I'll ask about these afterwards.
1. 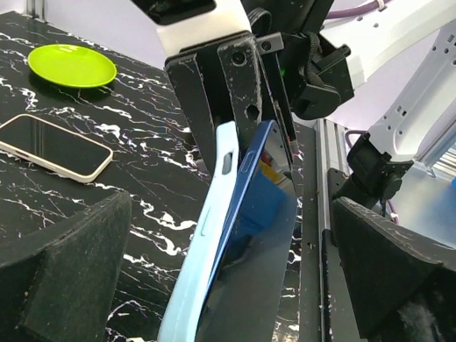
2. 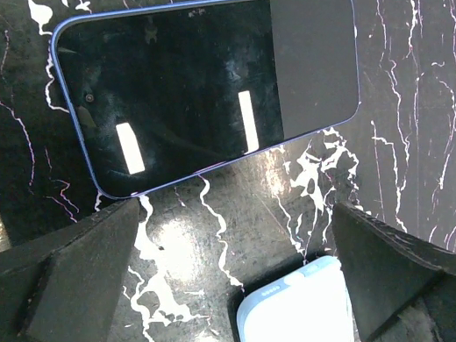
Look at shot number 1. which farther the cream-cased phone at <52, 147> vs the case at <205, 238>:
the cream-cased phone
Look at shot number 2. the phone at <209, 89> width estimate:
7.1 centimeters
